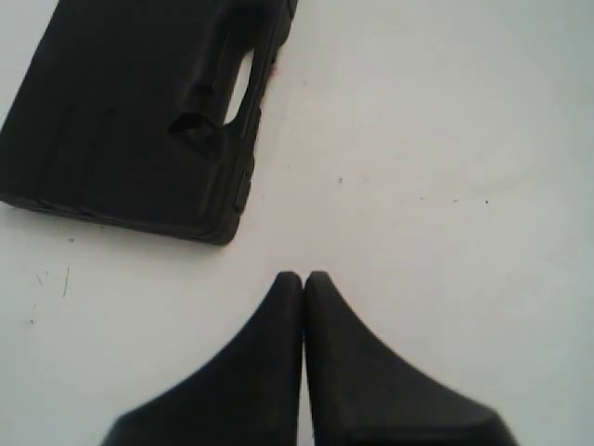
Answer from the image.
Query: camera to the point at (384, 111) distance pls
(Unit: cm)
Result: About 37.3cm from the camera.
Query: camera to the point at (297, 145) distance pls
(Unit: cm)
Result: About 38.1cm from the camera.
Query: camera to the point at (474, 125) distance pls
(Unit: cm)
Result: About 35.2cm from the camera.
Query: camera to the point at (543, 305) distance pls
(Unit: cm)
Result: About 30.1cm from the camera.
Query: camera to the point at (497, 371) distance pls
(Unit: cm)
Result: About 29.4cm from the camera.
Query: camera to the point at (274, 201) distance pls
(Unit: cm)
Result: About 36.9cm from the camera.
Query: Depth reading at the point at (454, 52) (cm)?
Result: Approximately 37.6cm.
